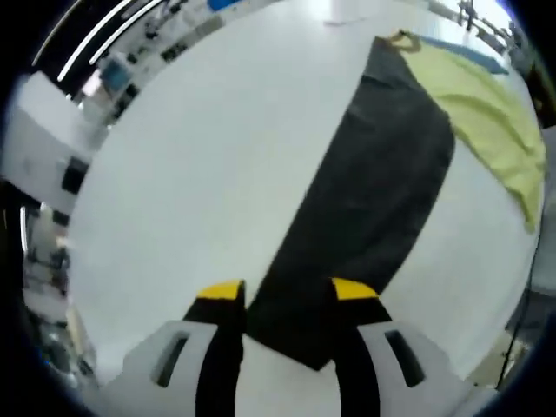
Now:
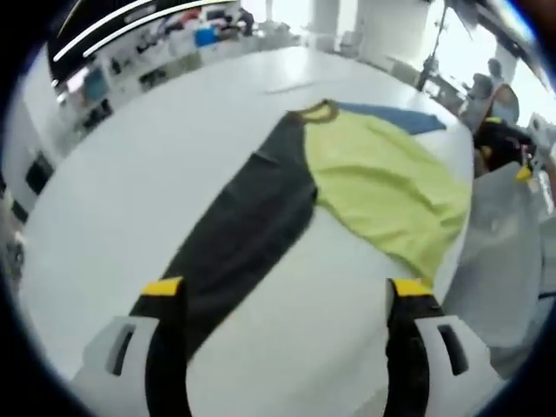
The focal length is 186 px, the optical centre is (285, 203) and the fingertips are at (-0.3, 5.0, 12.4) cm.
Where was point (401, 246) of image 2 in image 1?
[519, 184]
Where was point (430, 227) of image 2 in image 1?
[531, 168]
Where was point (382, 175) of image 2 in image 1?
[488, 110]
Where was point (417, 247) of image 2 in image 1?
[528, 188]
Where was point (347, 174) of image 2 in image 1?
[463, 104]
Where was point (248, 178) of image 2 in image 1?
[371, 99]
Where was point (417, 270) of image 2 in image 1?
[528, 211]
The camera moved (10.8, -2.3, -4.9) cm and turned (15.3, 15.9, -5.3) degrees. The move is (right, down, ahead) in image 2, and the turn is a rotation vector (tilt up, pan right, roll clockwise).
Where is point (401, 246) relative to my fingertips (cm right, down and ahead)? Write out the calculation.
In image 1: (519, 184)
Lens distortion: too large to triangulate
Estimated depth ≈ 21.0 cm
Right of the camera ≈ 15.7 cm
Down from the camera ≈ 5.8 cm
From the fingertips = (right, down, depth) - fingertips = (15.7, 5.8, 21.0) - (-0.3, 5.0, 12.4) = (16.0, 0.8, 8.6) cm
Would the fingertips close on that exact spot? no
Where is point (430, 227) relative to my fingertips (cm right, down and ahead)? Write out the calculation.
In image 1: (531, 168)
Lens distortion: too large to triangulate
Estimated depth ≈ 21.0 cm
Right of the camera ≈ 21.4 cm
Down from the camera ≈ 3.5 cm
From the fingertips = (right, down, depth) - fingertips = (21.4, 3.5, 21.0) - (-0.3, 5.0, 12.4) = (21.7, -1.5, 8.6) cm
Would the fingertips close on that exact spot? no
